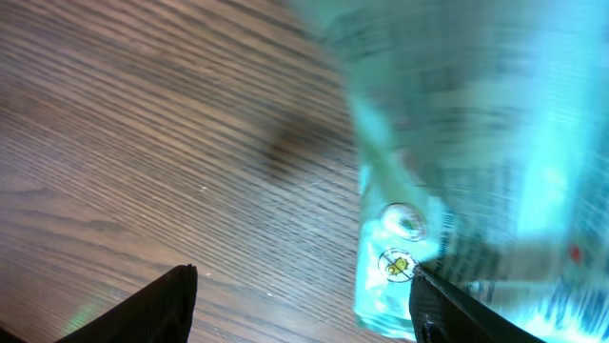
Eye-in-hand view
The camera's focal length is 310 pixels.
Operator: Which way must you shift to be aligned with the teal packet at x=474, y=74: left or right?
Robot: right
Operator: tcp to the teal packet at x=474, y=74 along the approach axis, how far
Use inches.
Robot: 0.5 inches
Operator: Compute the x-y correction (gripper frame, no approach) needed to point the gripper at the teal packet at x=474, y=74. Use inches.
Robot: right 1.8 inches and up 2.4 inches
